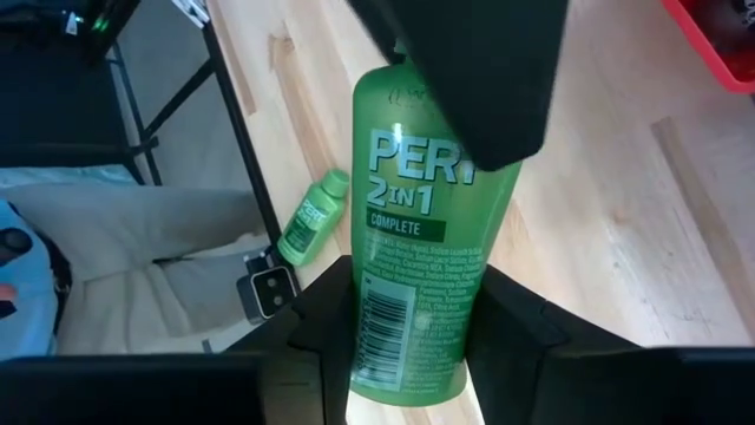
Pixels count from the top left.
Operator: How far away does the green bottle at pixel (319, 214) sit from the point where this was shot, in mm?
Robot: 336 mm, roughly.
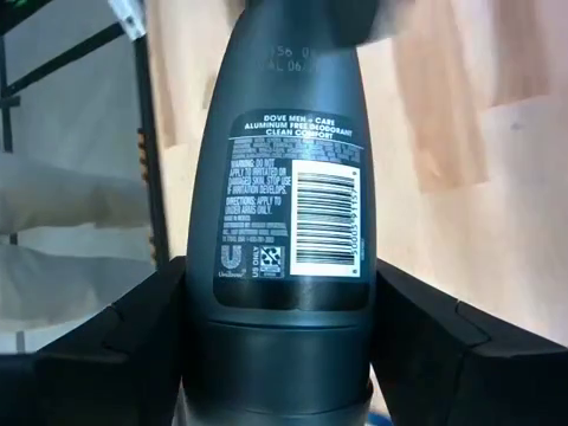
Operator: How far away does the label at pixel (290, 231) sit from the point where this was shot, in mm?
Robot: 73 mm, roughly.
